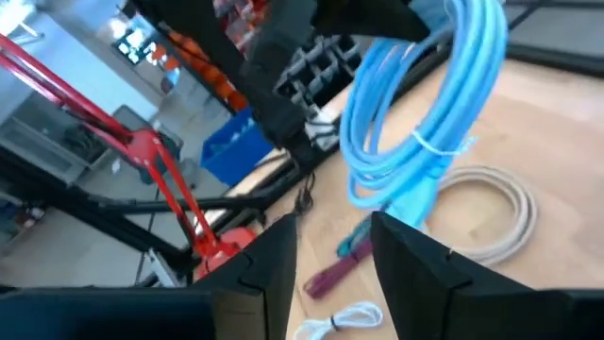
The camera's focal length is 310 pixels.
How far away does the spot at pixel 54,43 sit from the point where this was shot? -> It's about 3629 mm away.
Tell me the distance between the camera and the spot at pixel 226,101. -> The spot at pixel 226,101 sits about 2600 mm away.
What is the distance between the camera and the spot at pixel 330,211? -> It's roughly 527 mm from the lens.
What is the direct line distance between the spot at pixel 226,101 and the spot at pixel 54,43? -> I get 2727 mm.
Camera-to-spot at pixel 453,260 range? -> The camera is 68 mm from the spot at pixel 453,260.
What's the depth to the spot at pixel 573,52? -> 412 mm or so.
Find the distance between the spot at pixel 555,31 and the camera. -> About 1585 mm from the camera.
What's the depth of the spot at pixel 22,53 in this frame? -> I'd estimate 344 mm.
